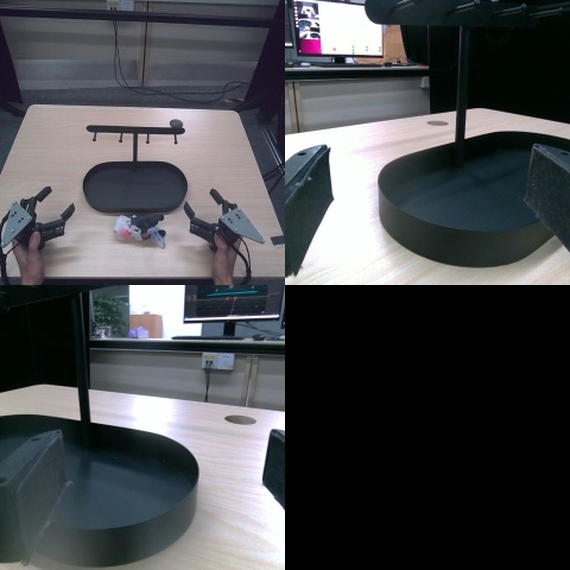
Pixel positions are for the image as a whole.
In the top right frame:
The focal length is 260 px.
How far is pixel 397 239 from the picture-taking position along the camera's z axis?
0.206 meters

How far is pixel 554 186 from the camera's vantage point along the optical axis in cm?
8.6

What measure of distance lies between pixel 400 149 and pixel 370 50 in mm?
1538

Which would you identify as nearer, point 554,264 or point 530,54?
point 554,264

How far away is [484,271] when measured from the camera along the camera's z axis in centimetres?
18.1

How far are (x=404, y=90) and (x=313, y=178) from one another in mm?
1621

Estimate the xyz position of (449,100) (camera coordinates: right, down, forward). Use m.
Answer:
(0.124, -0.246, 1.526)

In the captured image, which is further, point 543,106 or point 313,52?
point 313,52

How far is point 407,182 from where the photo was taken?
0.961 ft

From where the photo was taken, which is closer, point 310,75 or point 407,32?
point 310,75

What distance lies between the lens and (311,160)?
0.082 meters

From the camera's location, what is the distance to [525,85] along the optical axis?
107.9 centimetres

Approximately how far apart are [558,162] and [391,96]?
158.5 centimetres

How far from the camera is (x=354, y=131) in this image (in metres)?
0.505

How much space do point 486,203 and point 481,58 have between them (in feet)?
3.533

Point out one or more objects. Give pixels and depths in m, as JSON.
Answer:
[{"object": "tray wall", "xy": [461, 236], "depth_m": 0.176}]

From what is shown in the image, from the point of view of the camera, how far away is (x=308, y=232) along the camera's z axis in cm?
7.7

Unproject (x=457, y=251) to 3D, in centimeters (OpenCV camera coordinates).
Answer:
(2.1, 7.5, 18.1)
